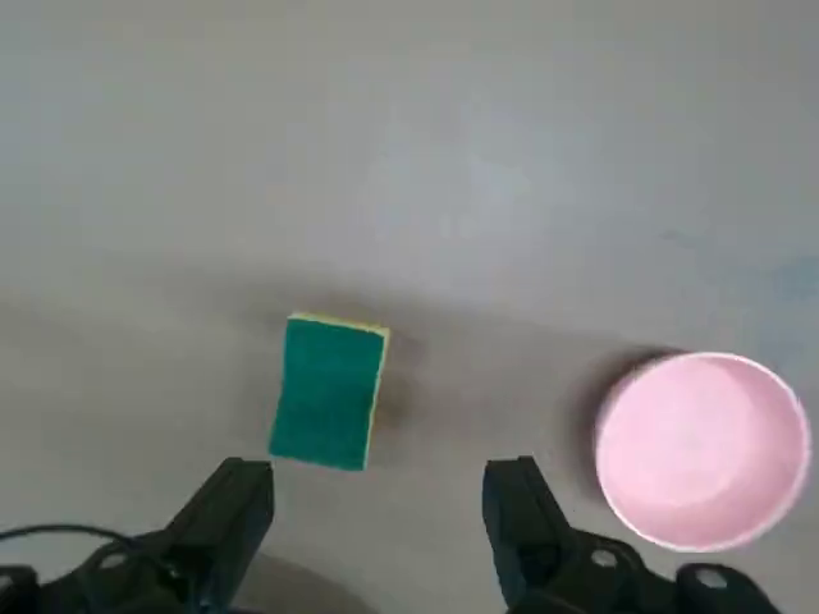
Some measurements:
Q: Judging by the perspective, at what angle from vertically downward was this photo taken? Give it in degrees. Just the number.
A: 7
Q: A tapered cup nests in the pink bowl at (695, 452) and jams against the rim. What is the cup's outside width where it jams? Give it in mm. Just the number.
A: 125
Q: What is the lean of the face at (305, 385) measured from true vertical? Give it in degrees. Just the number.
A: 88
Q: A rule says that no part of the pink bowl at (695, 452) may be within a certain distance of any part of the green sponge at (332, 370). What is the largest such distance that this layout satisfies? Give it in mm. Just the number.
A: 145
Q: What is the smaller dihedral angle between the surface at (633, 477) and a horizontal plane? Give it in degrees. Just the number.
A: 18
